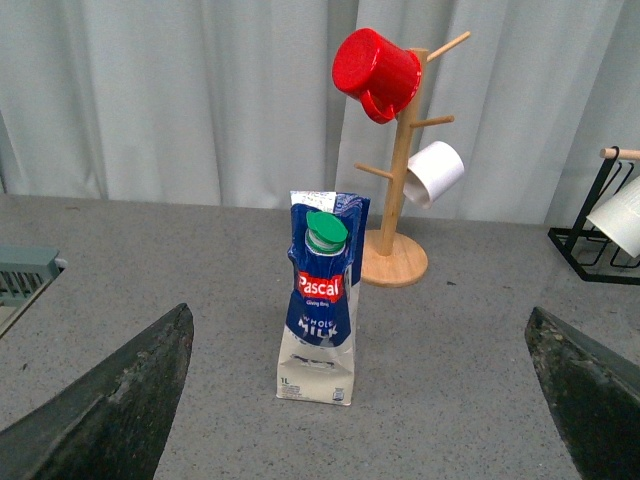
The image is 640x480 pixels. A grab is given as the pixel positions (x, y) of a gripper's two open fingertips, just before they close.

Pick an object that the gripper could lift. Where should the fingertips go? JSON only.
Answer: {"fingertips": [[275, 247], [370, 253]]}

